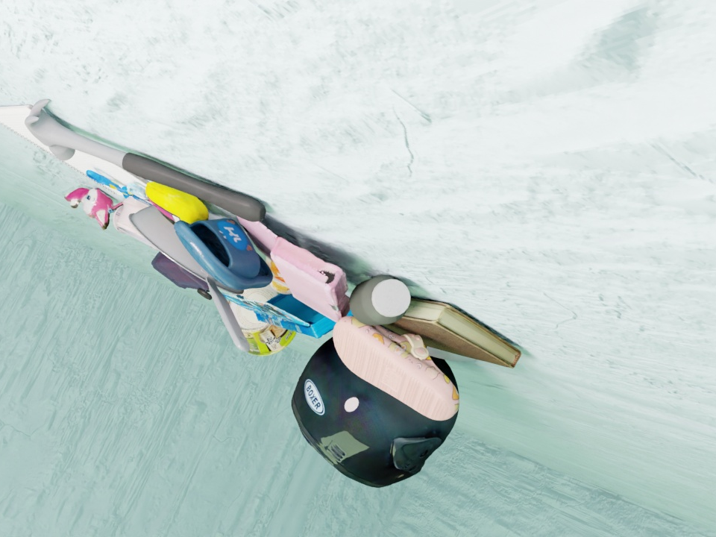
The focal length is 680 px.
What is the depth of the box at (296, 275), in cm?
89.7
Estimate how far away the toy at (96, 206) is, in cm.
122.8
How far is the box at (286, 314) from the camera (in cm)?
117.9
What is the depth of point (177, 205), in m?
0.882
